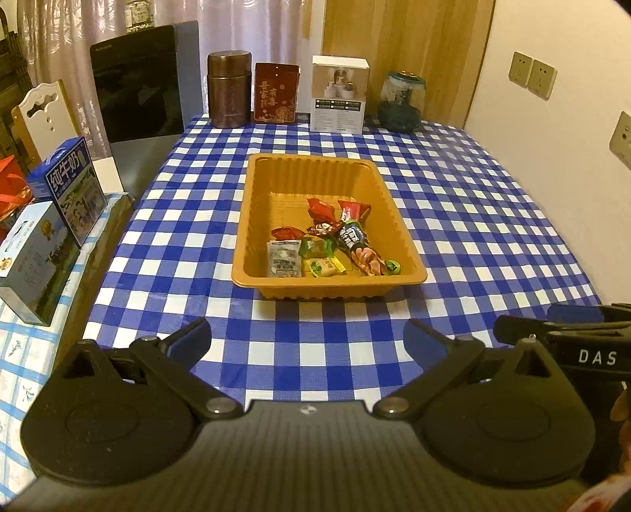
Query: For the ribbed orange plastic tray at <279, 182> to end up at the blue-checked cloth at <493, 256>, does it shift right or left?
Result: right
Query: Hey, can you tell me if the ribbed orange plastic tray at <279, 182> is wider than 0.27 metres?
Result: nope
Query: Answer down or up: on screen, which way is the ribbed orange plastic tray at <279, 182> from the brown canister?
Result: down
